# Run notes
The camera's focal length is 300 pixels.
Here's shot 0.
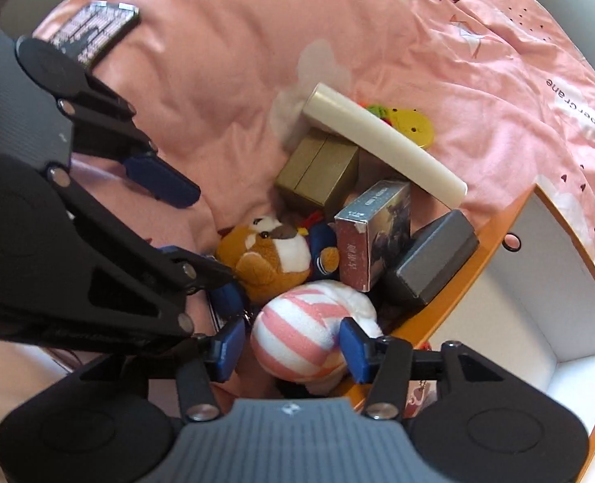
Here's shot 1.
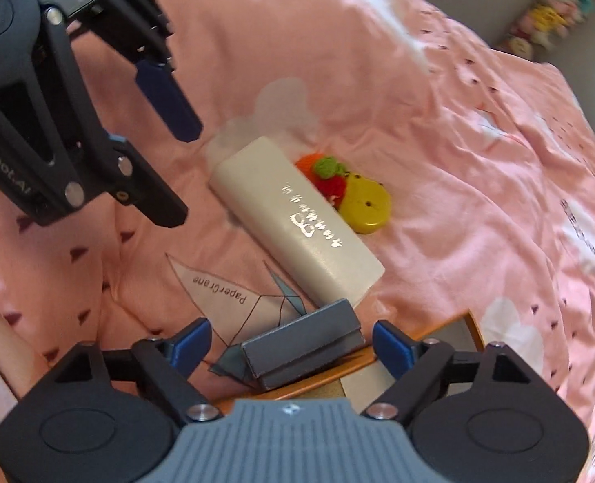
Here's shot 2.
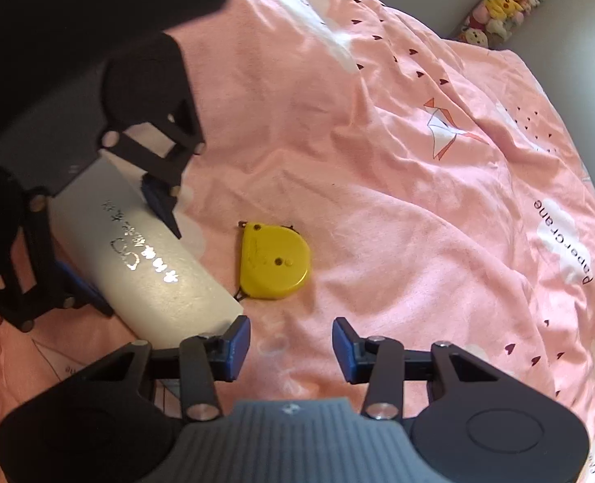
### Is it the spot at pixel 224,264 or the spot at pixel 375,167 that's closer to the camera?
The spot at pixel 224,264

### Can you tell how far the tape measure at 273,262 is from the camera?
216 millimeters

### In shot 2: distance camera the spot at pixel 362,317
225 millimeters

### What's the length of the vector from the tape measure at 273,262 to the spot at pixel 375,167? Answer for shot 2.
140 millimeters

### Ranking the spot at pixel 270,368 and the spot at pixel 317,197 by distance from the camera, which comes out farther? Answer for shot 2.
The spot at pixel 317,197

